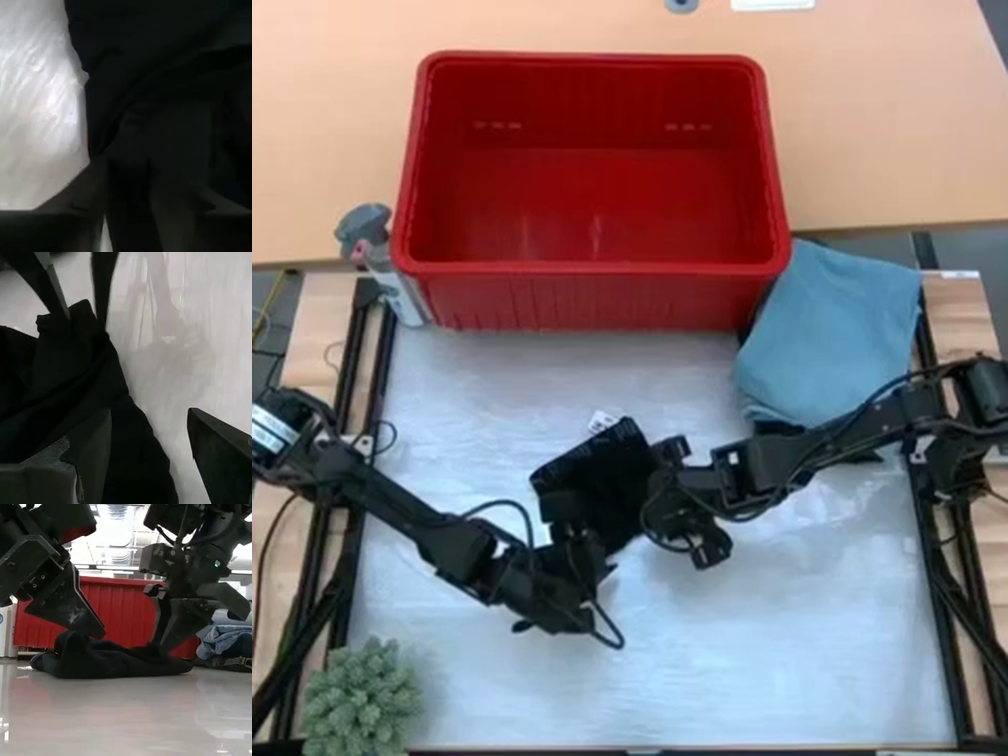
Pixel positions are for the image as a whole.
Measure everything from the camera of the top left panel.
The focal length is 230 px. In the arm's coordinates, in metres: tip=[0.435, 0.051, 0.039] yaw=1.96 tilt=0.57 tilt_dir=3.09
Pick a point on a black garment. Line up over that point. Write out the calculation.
Black garment: pixel (159, 150)
Spot straight below the gripper: (116, 165)
Error right in the picture ≈ 0.029 m
Error up in the picture ≈ 0.010 m
Picture right, in the arm's axes = (cos(yaw), sin(yaw)) = (cos(1.96), sin(1.96)) = (-0.379, 0.925)
Picture up, in the arm's axes = (-sin(yaw), cos(yaw)) = (-0.925, -0.379)
Move = error right × picture right + error up × picture up = 0.029 × (-0.379, 0.925) + 0.010 × (-0.925, -0.379) = (-0.020, 0.023) m
Goal = tip + move = (0.435, 0.051) + (-0.020, 0.023) = (0.415, 0.074) m
Length of the move = √((-0.020)² + 0.023²) = 0.030 m
Already lined up (within 0.02 m)? 0.030 ≥ 0.02, so no
